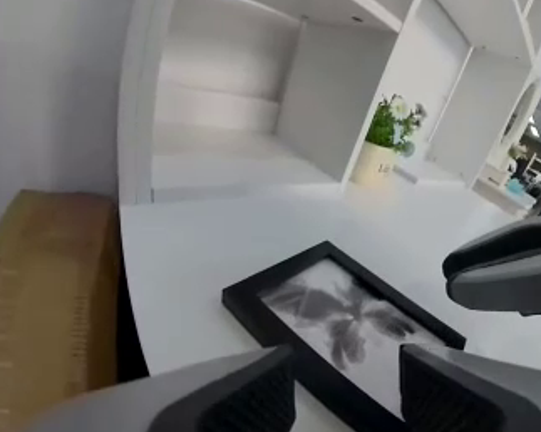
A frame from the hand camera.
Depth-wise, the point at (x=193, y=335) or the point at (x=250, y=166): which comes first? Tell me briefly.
The point at (x=193, y=335) sits closer.

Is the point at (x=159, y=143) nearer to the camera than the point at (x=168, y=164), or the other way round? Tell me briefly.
The point at (x=168, y=164) is nearer.

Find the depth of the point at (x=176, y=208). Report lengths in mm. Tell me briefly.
Approximately 261mm.

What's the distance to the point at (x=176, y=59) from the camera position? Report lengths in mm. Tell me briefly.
Estimated at 397mm.

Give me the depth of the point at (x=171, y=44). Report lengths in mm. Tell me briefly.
Approximately 379mm.

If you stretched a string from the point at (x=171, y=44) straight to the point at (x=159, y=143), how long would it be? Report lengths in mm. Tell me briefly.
Around 172mm, point to point.

